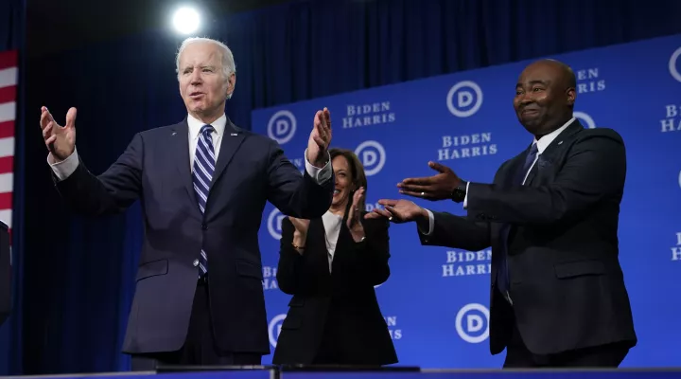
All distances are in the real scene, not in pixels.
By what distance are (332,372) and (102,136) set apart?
5592 mm

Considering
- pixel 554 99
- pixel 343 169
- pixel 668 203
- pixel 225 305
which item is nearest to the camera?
pixel 225 305

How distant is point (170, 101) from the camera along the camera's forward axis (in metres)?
6.27

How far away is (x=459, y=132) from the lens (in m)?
4.73

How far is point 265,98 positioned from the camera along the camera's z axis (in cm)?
585

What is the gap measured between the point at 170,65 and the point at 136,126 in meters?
0.54

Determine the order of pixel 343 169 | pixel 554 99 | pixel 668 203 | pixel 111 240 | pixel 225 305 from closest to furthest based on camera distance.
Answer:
pixel 225 305 → pixel 554 99 → pixel 343 169 → pixel 668 203 → pixel 111 240

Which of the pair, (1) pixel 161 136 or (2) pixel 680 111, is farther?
(2) pixel 680 111

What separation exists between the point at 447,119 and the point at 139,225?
2.67 meters

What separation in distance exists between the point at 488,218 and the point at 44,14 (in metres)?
4.94

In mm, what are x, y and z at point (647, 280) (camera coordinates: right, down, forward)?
(1478, 439, 4086)

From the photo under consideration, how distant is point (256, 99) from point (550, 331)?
391cm

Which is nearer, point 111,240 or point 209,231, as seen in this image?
point 209,231

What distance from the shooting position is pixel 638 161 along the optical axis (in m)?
4.20

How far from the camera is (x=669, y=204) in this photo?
4086 millimetres

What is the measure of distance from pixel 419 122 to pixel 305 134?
76 centimetres

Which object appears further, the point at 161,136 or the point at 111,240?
the point at 111,240

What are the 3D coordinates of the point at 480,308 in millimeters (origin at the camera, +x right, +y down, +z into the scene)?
(740, 630, 4504)

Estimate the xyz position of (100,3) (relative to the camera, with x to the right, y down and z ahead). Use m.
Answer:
(-1.72, -1.33, 6.08)

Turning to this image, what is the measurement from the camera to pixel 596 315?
221cm

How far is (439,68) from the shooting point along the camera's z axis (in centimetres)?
523

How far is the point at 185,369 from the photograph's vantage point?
1408mm

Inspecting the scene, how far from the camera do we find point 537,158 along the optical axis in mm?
2496
